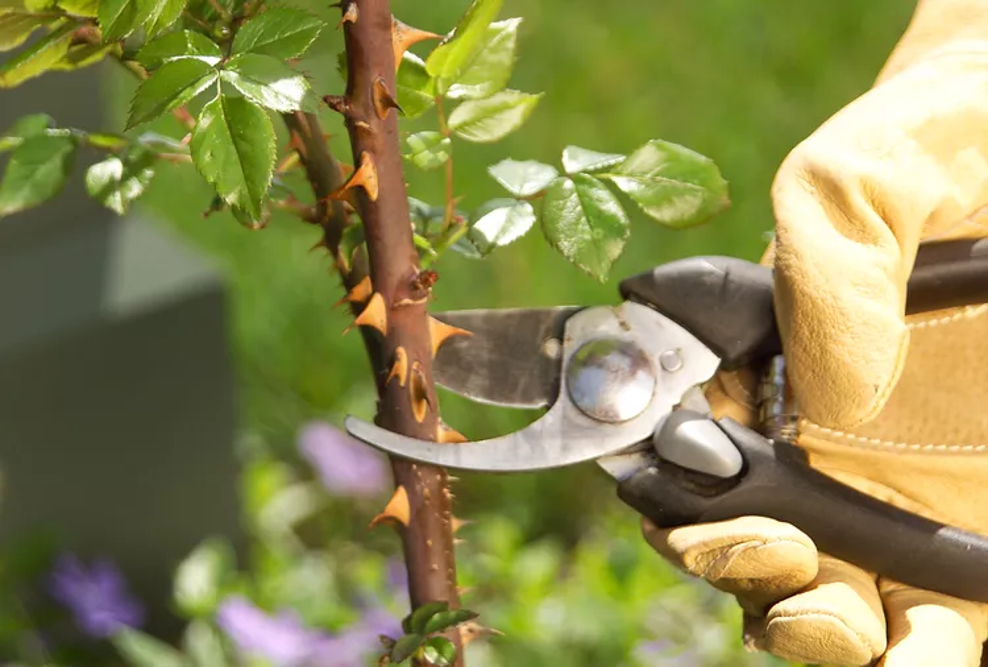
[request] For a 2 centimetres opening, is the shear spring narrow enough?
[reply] yep
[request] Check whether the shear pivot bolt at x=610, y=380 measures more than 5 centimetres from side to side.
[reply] nope
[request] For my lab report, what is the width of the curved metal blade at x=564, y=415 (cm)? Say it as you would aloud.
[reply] three centimetres
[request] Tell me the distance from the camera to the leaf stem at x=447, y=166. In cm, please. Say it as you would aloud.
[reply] forty-one centimetres
